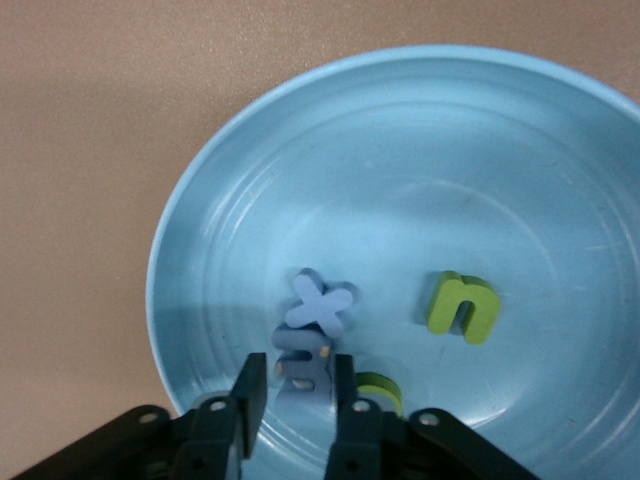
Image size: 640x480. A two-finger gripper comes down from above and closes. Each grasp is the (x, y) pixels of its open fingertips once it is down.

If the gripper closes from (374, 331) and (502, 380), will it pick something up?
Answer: No

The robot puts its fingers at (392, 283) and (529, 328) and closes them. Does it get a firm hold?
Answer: Yes

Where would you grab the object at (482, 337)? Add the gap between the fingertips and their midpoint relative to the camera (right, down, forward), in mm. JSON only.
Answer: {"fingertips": [[402, 288], [520, 321]], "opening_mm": 46, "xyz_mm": [53, 23, 149]}

